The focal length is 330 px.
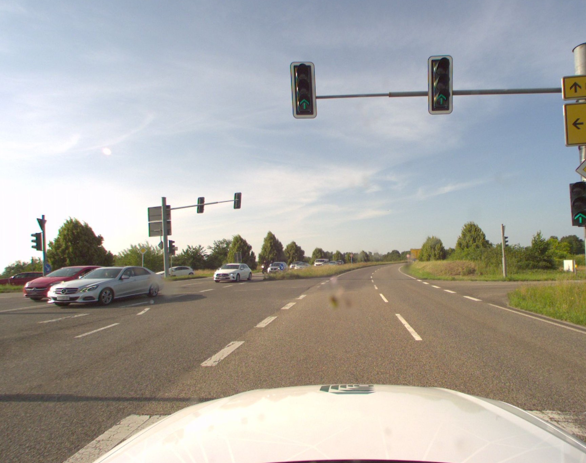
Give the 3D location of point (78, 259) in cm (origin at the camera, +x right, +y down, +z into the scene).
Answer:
(-2396, 344, 4178)

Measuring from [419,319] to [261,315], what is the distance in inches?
174

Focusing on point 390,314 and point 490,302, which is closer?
point 390,314

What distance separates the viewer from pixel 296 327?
760cm

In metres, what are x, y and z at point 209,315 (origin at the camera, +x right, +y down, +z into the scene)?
(-2.33, 2.42, 9.80)

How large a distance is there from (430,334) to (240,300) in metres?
8.98

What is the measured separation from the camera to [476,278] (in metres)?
24.1

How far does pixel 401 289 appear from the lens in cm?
1683

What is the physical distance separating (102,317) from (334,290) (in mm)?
10135

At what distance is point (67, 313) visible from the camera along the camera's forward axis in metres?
11.5

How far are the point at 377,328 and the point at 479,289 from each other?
456 inches

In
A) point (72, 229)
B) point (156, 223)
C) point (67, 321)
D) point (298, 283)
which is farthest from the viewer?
point (72, 229)

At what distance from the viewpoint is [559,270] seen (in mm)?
24562

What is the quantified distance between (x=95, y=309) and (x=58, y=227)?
1476 inches

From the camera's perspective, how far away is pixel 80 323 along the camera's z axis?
9293 millimetres

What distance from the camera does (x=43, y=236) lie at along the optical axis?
78.5 ft

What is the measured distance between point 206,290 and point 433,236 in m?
50.2

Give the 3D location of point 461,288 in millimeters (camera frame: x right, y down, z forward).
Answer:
(9295, 3052, 16646)

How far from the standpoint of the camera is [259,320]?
8738mm

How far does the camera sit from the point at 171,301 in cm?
1427

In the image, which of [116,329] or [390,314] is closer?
[116,329]

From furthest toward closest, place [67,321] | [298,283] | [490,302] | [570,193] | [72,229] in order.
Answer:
1. [72,229]
2. [298,283]
3. [490,302]
4. [67,321]
5. [570,193]

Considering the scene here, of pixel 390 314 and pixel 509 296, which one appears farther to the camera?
pixel 509 296
